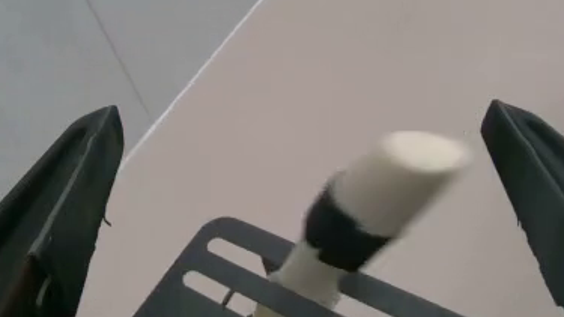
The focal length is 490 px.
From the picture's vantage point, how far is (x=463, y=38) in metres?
0.639

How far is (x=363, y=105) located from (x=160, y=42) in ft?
0.918

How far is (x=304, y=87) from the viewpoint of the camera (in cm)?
63.4

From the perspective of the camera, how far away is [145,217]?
518mm

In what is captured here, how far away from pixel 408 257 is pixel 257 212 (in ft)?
0.503

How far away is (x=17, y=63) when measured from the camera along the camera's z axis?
0.455 metres

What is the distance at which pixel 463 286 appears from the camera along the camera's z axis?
384 millimetres

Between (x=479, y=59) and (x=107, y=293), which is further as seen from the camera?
(x=479, y=59)

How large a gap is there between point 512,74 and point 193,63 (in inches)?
16.72

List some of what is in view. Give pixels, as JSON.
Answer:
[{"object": "handle", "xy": [382, 200]}]

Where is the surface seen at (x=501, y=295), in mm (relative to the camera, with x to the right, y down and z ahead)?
(164, 103, 371)

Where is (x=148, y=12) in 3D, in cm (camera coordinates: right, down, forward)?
(-17.2, -18.6, 60.7)

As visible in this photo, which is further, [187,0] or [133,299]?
[187,0]

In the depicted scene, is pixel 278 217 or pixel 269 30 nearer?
pixel 278 217

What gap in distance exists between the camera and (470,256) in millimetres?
401

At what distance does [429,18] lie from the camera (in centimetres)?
69.8

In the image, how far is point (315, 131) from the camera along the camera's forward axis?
1.849 ft

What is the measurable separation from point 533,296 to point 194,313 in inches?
11.65
